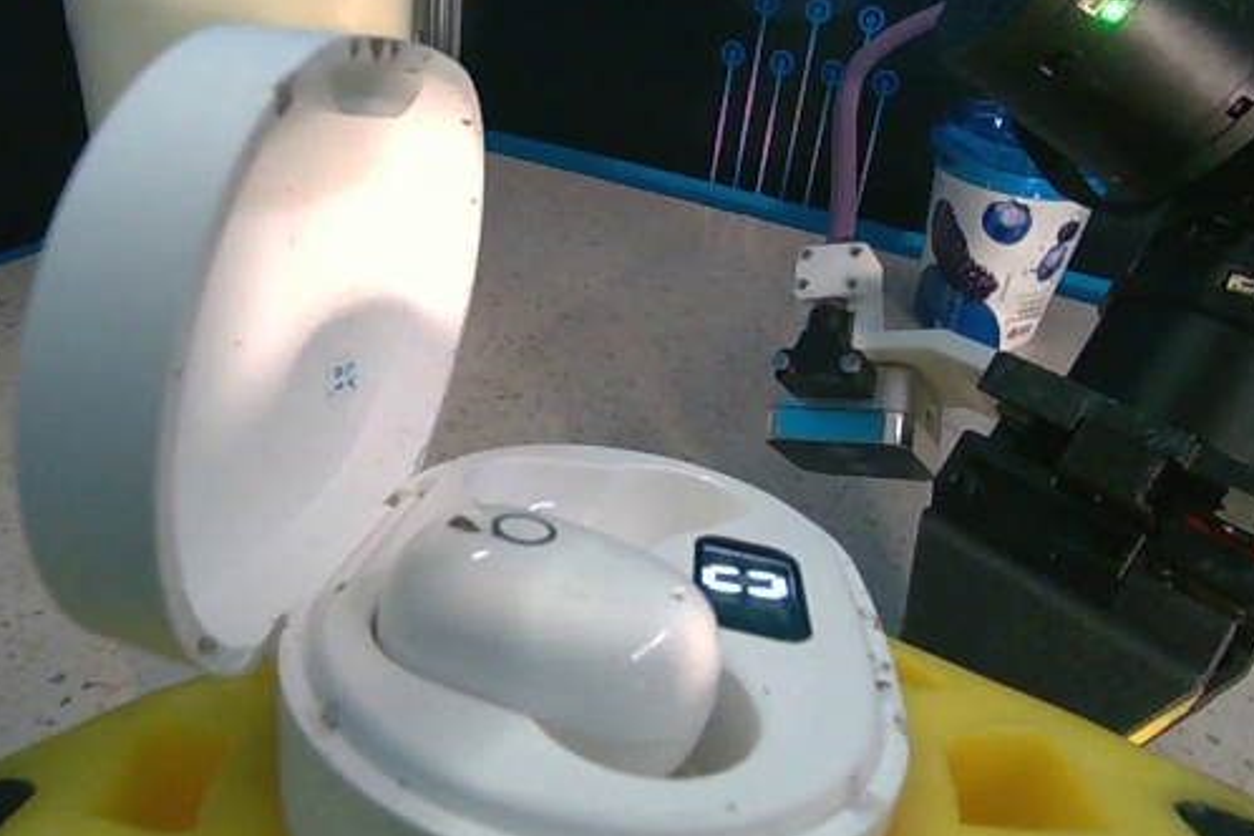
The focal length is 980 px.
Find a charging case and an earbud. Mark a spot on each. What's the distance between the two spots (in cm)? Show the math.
Charging case: pixel (250, 295), depth: about 6.6 cm
Earbud: pixel (537, 615), depth: about 5.3 cm
Difference across the image: about 2.7 cm
Depth difference = 6.6 - 5.3 = 1.3 cm
Straight-line distance = sqrt(difference across the image^2 + depth difference^2) = sqrt(2.7^2 + 1.3^2) = 3.0 cm
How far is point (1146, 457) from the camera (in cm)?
18.9
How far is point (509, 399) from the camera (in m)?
0.424
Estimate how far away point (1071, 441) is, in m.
0.197
